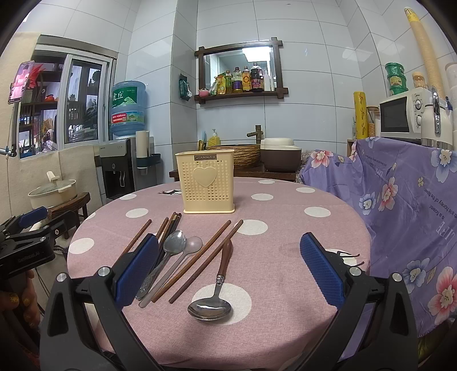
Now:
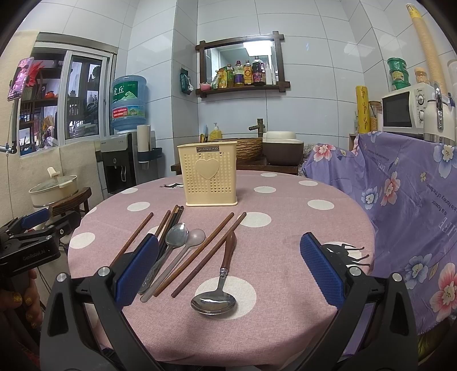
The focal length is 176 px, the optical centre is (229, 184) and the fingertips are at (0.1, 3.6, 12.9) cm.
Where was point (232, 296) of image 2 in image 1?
[228, 303]
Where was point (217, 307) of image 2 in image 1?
[213, 313]
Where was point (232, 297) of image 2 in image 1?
[227, 304]
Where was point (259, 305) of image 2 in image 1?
[254, 311]
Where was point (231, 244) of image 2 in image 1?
[228, 252]
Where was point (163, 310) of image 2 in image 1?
[161, 315]
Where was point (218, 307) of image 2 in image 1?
[214, 313]
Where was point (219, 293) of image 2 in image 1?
[215, 300]
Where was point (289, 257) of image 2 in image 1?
[285, 264]
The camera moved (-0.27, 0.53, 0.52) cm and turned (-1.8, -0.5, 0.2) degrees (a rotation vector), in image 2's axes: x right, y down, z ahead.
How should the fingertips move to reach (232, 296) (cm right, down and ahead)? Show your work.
Match in image 1: (228, 303)
Lens distortion: too large to triangulate
Estimated depth ≈ 15.9 cm
Right of the camera ≈ 0.4 cm
Down from the camera ≈ 12.0 cm
From the fingertips = (right, down, depth) - fingertips = (0.4, 12.0, 15.9) - (0.1, 3.6, 12.9) = (0.3, 8.4, 3.0) cm
Between the fingers? no
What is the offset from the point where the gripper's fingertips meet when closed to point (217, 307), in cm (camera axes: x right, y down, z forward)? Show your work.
Match in image 1: (213, 313)
Lens distortion: too large to triangulate
Estimated depth ≈ 13.8 cm
Right of the camera ≈ -1.1 cm
Down from the camera ≈ 11.8 cm
From the fingertips = (right, down, depth) - fingertips = (-1.1, 11.8, 13.8) - (0.1, 3.6, 12.9) = (-1.2, 8.2, 0.9) cm
Between the fingers? no
